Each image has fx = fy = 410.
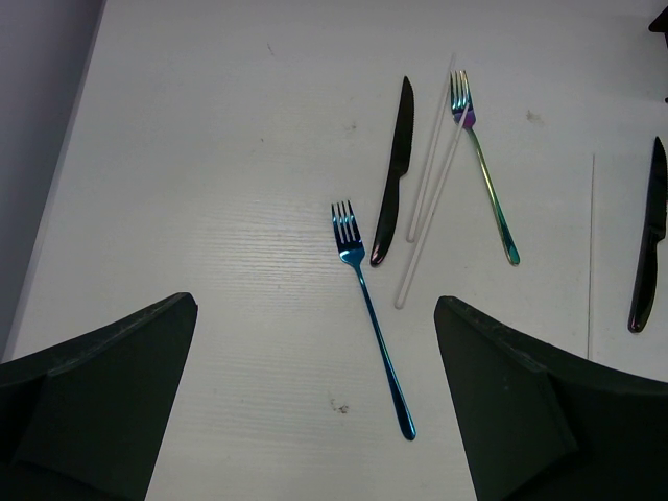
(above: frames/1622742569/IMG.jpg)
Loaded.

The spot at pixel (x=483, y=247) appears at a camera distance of 386 mm.
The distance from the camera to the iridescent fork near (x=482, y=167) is 408 mm.
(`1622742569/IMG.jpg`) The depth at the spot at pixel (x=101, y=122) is 412 mm.
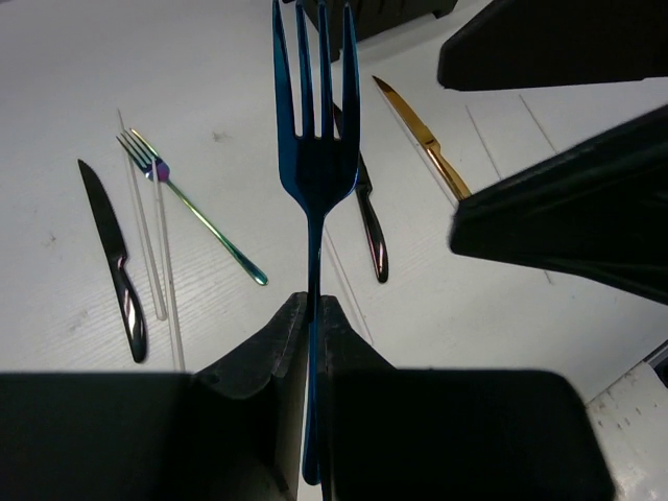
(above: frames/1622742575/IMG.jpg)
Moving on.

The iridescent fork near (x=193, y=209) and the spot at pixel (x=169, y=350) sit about 140 mm from each other.
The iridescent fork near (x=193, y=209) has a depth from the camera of 413 mm.
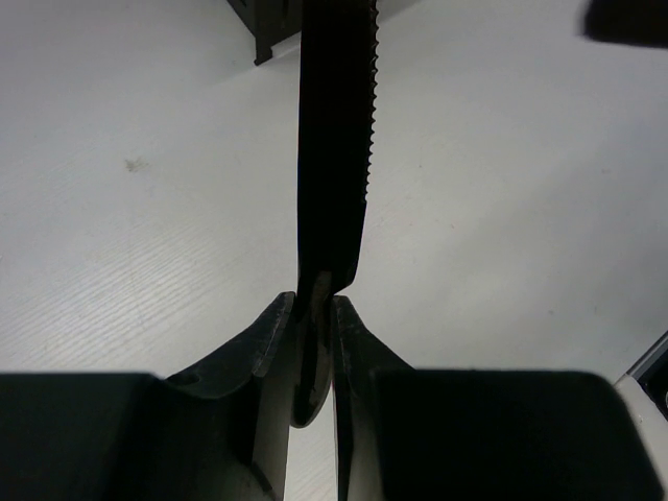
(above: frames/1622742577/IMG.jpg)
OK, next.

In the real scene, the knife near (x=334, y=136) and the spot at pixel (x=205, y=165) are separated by 302 mm, point to point.
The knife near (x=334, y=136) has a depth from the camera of 104 mm.
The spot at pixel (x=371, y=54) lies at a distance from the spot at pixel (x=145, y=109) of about 348 mm.
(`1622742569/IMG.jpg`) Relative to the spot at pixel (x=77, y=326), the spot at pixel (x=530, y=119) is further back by 75 mm.
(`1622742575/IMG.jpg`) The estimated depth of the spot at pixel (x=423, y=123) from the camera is 474 mm.
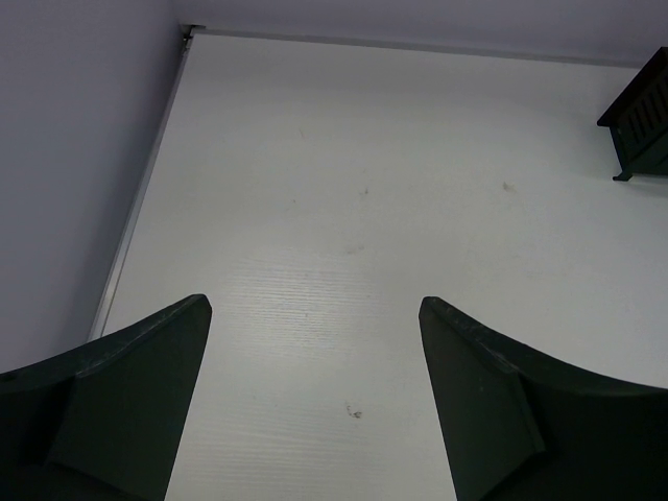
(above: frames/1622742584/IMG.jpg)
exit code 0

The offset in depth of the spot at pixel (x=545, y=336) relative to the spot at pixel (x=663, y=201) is -82 mm.
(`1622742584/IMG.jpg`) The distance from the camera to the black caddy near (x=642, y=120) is 521 mm.
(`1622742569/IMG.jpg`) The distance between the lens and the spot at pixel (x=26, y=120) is 393 mm.
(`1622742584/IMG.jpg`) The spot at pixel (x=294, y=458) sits 401 mm from the camera.
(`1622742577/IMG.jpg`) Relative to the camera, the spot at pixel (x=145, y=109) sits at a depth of 379 mm.
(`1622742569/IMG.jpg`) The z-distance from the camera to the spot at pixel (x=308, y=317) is 362 mm.
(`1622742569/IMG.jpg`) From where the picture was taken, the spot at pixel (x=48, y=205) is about 388 mm away.
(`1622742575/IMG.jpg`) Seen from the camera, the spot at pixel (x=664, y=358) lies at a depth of 434 mm.
